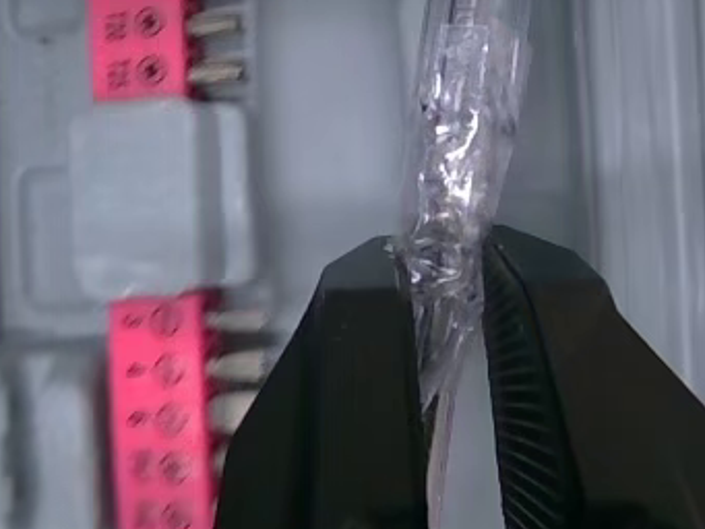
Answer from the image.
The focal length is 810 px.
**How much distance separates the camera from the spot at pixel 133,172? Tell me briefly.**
Approximately 12.7 cm.

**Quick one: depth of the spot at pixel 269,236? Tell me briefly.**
The spot at pixel 269,236 sits about 13.7 cm away.

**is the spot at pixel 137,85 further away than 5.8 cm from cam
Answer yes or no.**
yes

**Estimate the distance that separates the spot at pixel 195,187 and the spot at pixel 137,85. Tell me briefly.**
Straight line: 1.9 cm.

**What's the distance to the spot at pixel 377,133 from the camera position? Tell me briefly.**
The depth is 13.2 cm.

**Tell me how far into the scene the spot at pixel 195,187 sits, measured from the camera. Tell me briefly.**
Roughly 12.7 cm.

